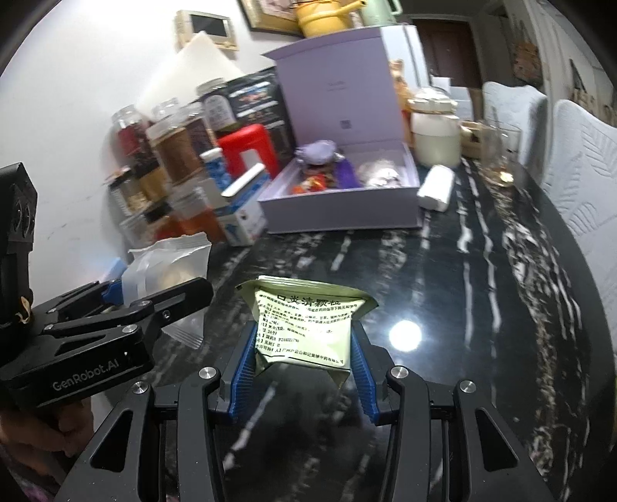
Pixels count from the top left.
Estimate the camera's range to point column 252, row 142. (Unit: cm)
36.9 centimetres
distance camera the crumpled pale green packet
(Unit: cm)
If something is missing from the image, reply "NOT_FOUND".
11.4 centimetres
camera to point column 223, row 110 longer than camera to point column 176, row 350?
Yes
